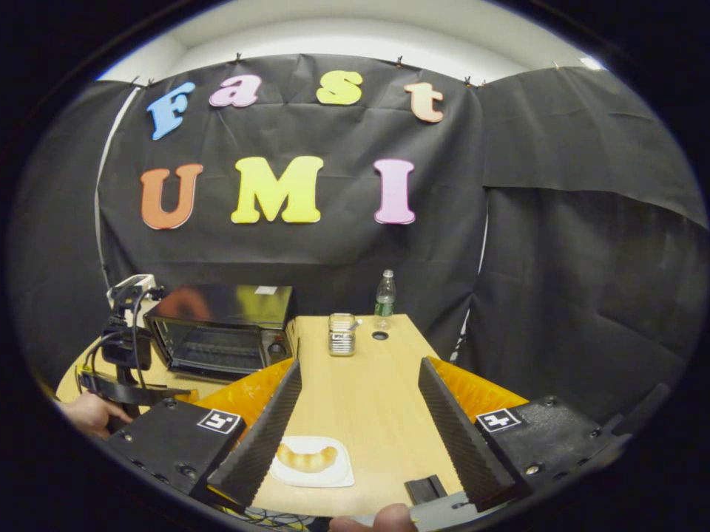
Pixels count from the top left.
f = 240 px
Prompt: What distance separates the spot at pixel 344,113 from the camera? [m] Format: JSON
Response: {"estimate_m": 0.793}

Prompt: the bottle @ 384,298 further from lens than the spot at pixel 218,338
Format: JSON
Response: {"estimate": true}

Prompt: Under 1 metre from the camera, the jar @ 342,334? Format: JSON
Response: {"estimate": true}

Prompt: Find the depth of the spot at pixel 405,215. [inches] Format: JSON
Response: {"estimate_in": 36.3}

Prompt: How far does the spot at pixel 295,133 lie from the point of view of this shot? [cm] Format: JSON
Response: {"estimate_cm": 78.1}

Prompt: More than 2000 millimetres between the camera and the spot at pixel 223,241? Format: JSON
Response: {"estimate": false}

